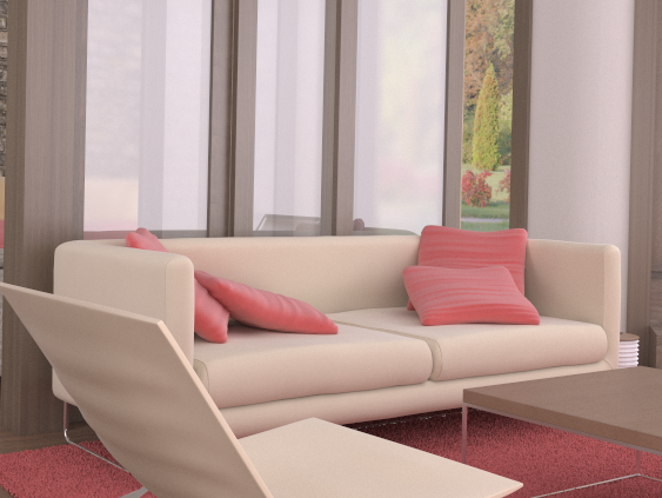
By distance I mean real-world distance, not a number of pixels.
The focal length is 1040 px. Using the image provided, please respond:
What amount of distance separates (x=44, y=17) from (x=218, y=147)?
3.25 feet

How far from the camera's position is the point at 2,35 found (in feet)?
21.8

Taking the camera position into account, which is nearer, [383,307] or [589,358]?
[589,358]

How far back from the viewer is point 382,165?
5.02m

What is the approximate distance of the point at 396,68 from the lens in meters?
5.04

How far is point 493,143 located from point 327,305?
9.52 ft

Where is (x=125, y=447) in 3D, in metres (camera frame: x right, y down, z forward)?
(-0.39, 0.38, 1.97)

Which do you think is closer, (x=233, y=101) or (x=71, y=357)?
(x=71, y=357)

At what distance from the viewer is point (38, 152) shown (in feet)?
12.8

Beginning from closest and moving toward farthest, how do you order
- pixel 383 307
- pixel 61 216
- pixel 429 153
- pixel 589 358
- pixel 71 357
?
pixel 71 357, pixel 61 216, pixel 589 358, pixel 383 307, pixel 429 153

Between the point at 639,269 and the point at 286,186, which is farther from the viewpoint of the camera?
the point at 639,269

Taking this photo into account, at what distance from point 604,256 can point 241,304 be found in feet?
5.44

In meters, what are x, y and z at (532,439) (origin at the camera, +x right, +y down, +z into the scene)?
(0.77, 0.73, 4.15)

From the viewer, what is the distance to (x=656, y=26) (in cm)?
586

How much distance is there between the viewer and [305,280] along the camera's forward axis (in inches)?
175

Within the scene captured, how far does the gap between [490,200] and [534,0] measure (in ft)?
4.60

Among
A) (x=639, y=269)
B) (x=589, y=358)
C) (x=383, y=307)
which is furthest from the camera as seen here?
(x=639, y=269)

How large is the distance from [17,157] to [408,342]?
1636 mm

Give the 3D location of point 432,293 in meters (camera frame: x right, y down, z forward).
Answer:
(0.41, 0.18, 4.32)

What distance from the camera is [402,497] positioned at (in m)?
2.19

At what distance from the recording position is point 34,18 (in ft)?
12.6

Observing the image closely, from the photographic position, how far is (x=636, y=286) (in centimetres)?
596

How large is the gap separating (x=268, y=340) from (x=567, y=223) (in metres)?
3.06
